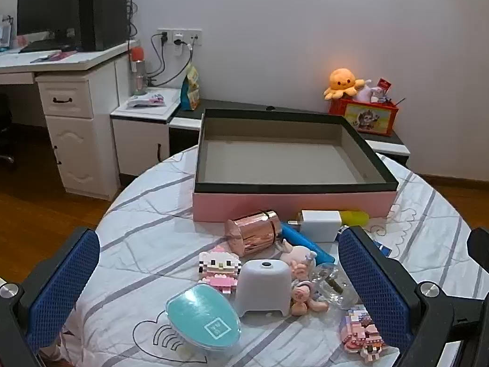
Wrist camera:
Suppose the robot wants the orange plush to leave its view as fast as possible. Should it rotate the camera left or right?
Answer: left
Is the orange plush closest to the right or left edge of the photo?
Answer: right
